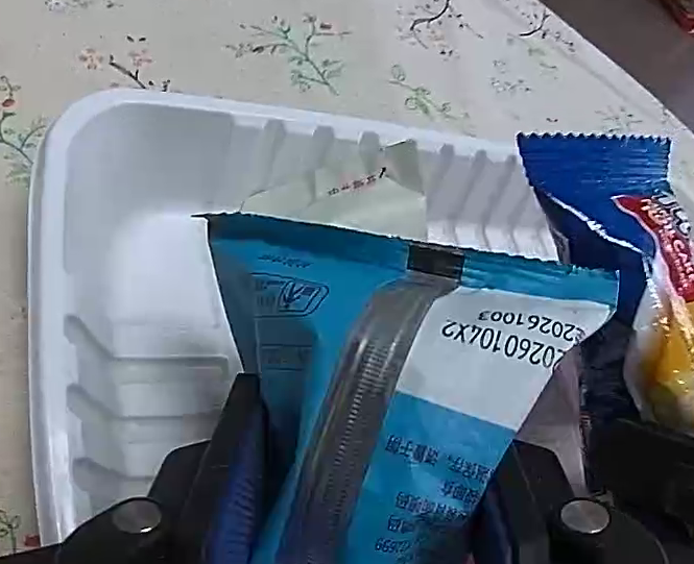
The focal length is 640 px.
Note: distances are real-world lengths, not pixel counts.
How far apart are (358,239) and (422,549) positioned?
0.171 ft

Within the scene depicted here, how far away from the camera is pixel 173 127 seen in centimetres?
17.9

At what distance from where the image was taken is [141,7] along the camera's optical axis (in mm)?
236

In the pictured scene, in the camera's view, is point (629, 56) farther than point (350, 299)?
Yes

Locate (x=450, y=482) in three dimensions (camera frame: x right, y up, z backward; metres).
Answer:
(0.015, -0.030, -0.091)

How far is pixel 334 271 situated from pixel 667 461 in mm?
86

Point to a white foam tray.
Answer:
(88,293)

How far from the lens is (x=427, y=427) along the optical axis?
9.2 centimetres

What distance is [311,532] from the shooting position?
94 mm

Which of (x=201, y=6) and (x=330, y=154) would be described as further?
(x=201, y=6)

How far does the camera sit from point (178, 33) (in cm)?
23.9

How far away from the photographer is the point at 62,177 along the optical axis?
0.504 feet

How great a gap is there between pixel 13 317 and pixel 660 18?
2.321 metres

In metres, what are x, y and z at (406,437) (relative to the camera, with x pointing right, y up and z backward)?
(0.009, -0.023, -0.092)

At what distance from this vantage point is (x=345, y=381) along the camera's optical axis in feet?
0.316

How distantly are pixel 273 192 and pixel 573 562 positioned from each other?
0.145 metres

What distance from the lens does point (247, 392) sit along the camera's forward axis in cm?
10.8

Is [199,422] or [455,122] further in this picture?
[455,122]

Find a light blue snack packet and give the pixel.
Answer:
(409,397)
